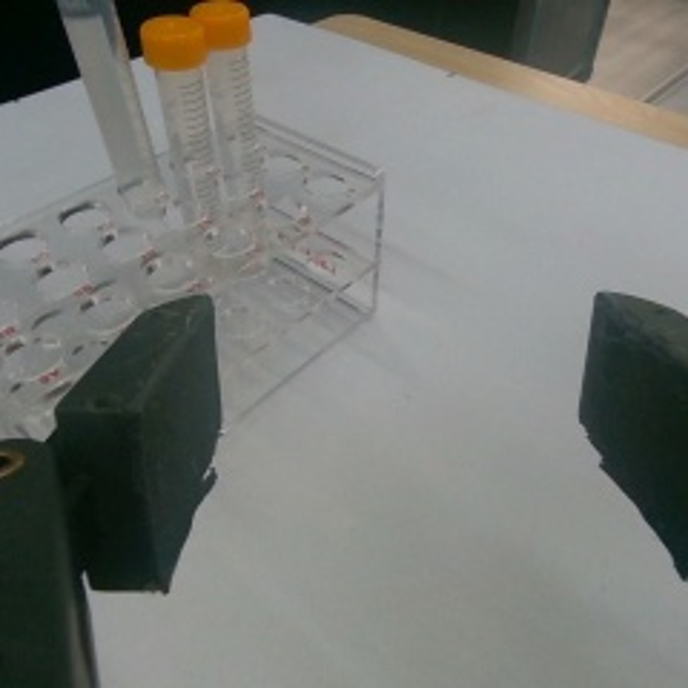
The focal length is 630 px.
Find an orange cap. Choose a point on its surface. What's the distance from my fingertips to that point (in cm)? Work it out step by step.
Where the fingertips would meet: pixel (407, 380), depth: about 11.2 cm
Orange cap: pixel (170, 35), depth: about 20.2 cm
Forward = object depth - fingertip depth = 20.2 - 11.2 = 9.0 cm
Right of the fingertips: about -7.0 cm
Down from the fingertips: about -10.7 cm
Distance = sqrt(forward^2 + right^2 + down^2) = sqrt(9.0^2 + (-7.0)^2 + (-10.7)^2) = 15.6 cm
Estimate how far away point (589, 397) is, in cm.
10.2
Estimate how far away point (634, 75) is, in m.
2.209
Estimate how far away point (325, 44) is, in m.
0.516
